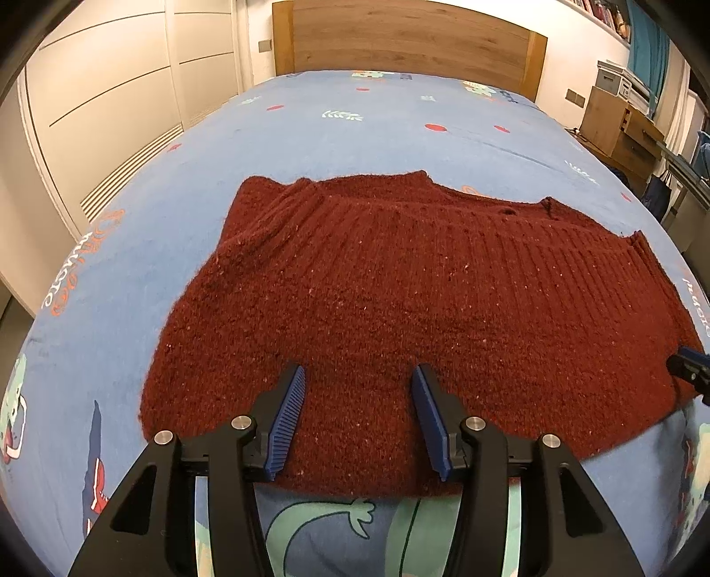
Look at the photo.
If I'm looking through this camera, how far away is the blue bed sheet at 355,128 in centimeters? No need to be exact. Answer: 45 cm
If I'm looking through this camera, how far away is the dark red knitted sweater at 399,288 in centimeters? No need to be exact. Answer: 15 cm
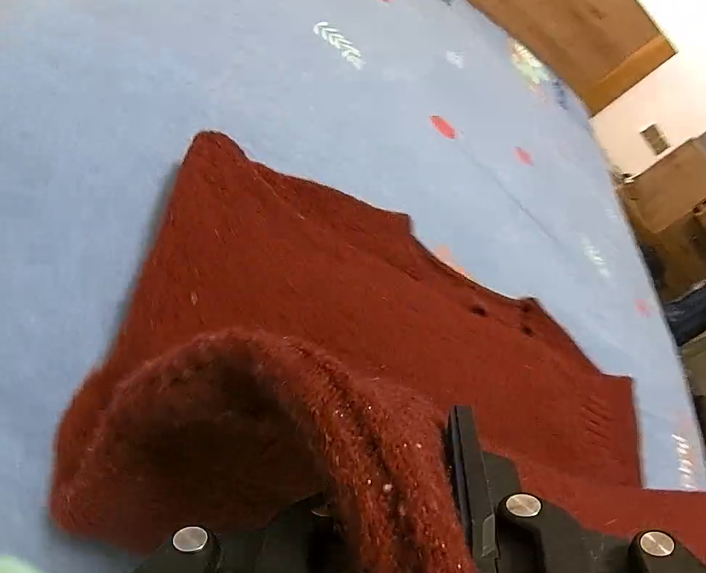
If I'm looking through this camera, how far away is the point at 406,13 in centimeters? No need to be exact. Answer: 85 cm
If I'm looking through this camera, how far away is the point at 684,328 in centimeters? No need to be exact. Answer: 151 cm
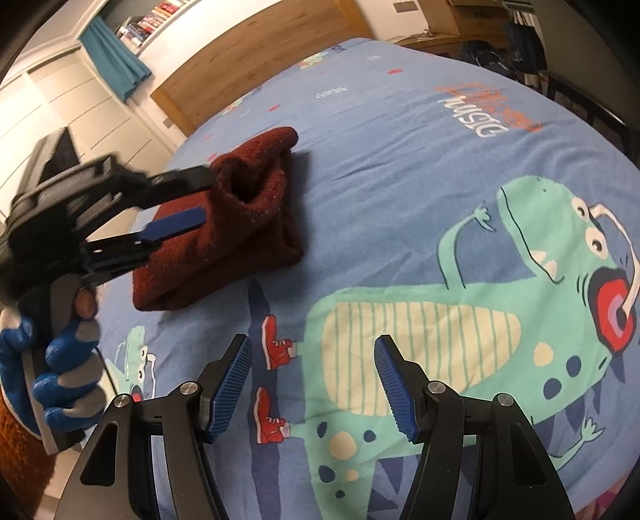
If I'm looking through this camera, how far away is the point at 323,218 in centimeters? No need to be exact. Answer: 24 cm
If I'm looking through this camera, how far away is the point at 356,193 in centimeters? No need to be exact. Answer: 24 cm
